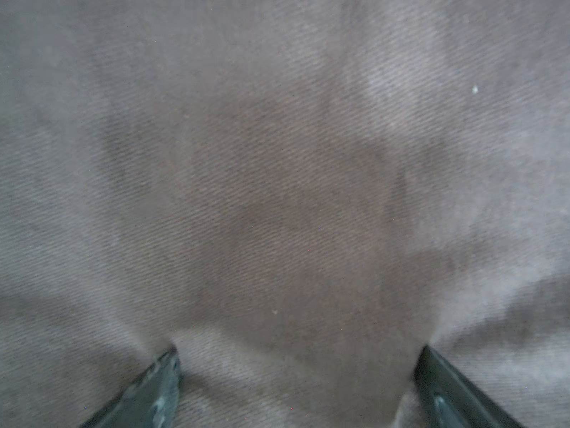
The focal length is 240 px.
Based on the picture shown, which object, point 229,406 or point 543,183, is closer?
point 543,183

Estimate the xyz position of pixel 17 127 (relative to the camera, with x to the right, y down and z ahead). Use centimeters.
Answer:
(-9.3, -2.8, 9.0)

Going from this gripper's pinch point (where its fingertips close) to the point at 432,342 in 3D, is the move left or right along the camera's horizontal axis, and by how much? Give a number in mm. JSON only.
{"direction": "right", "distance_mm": 50}

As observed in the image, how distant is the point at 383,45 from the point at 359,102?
0.018 m

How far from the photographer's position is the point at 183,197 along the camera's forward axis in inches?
3.70

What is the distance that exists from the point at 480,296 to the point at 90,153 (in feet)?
0.499

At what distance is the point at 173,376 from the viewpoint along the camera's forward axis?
0.087 metres

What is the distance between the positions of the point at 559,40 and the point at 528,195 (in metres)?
0.045

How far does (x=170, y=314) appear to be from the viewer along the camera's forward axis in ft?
0.319

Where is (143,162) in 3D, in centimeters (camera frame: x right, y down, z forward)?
(-5.3, -1.8, 9.4)

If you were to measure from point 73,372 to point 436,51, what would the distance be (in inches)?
6.85

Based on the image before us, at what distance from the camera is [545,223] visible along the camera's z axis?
0.076 metres

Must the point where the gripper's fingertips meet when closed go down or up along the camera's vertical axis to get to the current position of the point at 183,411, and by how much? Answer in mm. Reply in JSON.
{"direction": "down", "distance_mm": 19}

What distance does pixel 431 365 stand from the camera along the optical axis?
0.079 metres

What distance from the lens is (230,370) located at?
9.4cm

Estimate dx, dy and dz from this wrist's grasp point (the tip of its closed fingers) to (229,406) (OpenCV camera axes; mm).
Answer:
(-29, 20, 1)

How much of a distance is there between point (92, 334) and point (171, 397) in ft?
0.133

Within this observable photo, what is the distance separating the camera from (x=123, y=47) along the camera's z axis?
89 millimetres

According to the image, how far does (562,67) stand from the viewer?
2.72 inches

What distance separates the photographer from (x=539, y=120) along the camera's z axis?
0.072 m

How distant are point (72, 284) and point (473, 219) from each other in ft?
0.499

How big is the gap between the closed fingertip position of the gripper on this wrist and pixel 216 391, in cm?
3.6

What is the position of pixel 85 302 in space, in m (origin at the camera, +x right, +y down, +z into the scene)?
(-0.077, 0.032, 0.097)

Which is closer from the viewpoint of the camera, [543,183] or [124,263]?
[543,183]
